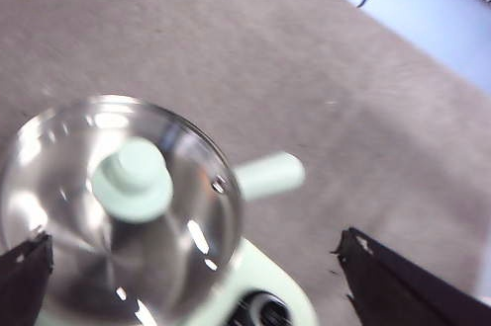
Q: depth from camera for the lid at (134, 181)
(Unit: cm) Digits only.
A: 25.5
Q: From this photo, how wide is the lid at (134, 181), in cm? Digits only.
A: 15.3
